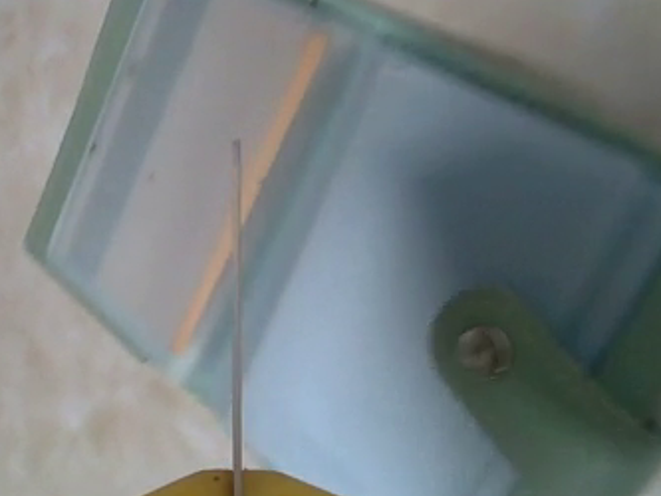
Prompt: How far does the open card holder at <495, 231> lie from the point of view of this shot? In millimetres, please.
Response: The camera is 158 mm from the open card holder at <495, 231>.

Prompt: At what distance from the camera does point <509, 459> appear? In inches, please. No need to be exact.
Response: Approximately 6 in.

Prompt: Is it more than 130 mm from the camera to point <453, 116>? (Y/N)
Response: Y.

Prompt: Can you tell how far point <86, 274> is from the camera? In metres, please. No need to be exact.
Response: Around 0.23 m.

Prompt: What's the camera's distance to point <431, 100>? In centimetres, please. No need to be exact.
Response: Around 16 cm.

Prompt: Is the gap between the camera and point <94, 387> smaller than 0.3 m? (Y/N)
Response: Y.

